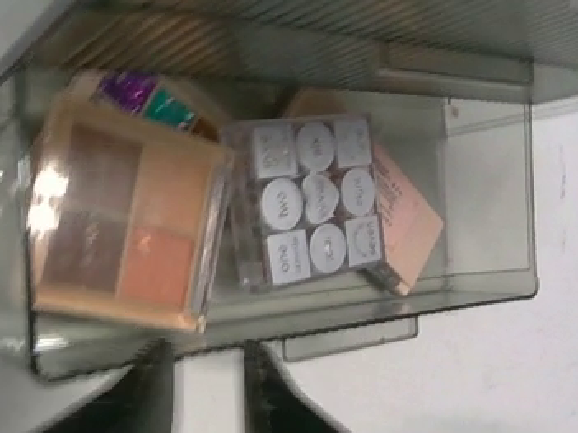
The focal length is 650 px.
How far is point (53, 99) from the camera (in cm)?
22.3
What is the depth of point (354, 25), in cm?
15.8
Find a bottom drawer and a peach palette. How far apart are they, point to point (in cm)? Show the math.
Bottom drawer: at (465, 152), depth ~ 35.6 cm
Peach palette: at (129, 190), depth ~ 21.7 cm
Difference across the image ~ 16.8 cm
Depth difference = 35.6 - 21.7 = 13.9 cm
Straight-line distance = sqrt(difference across the image**2 + depth difference**2) = sqrt(16.8**2 + 13.9**2) = 21.8 cm
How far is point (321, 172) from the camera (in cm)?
26.0
